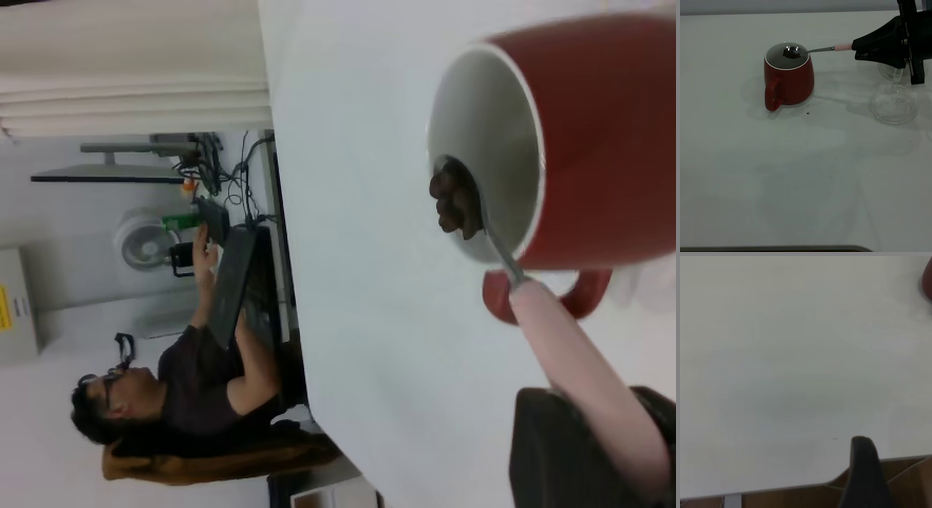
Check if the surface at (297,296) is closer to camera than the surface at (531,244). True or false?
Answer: False.
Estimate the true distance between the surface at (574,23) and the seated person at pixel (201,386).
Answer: 182 centimetres.
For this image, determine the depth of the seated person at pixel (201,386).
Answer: 191 centimetres.
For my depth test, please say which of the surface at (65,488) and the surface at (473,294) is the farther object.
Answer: The surface at (65,488).
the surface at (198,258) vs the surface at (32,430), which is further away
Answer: The surface at (32,430).
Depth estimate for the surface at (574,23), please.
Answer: 21 centimetres.
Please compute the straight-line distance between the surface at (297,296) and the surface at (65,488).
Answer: 236 centimetres.
